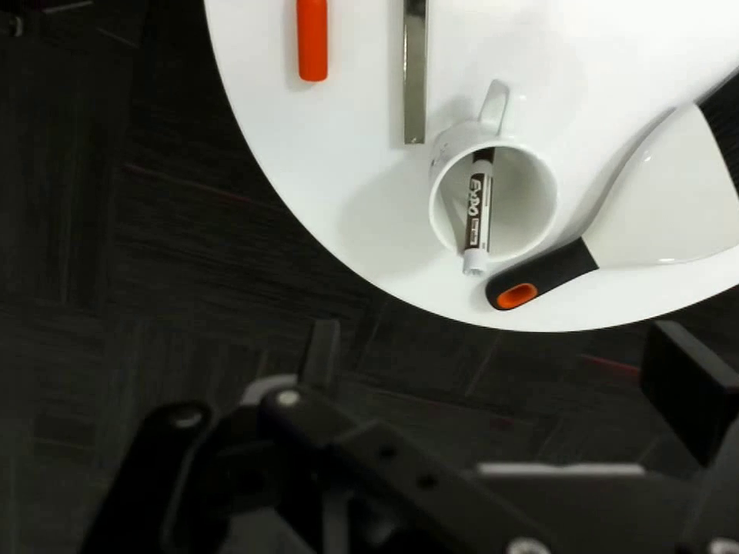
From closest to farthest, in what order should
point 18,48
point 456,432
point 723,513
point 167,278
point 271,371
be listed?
point 723,513 < point 18,48 < point 167,278 < point 271,371 < point 456,432

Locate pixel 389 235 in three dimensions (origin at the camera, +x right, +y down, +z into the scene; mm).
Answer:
(18, -37, 504)

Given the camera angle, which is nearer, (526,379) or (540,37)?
(540,37)

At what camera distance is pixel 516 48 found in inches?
16.79

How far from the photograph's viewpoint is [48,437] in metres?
1.65

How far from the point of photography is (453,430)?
1.67 metres

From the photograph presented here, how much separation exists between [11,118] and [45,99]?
87mm

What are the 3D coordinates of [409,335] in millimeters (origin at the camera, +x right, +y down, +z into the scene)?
(106, 154, 1469)

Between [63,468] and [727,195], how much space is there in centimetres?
185.7

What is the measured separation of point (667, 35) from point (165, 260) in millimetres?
1162

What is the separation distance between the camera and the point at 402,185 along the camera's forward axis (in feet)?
1.58

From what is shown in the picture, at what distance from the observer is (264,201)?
1.26 meters

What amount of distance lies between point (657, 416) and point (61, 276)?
166.2 centimetres

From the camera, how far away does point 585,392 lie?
1.60m

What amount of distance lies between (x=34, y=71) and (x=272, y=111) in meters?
0.93

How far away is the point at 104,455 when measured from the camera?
168.7 cm

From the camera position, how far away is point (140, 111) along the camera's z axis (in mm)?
1155

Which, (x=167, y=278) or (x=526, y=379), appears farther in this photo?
(x=526, y=379)

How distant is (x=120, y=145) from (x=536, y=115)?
996 millimetres

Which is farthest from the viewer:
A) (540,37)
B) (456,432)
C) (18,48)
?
(456,432)

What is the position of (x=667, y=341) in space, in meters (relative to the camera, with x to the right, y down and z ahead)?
(0.077, 0.017, 0.145)

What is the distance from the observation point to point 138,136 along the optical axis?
1.18 metres
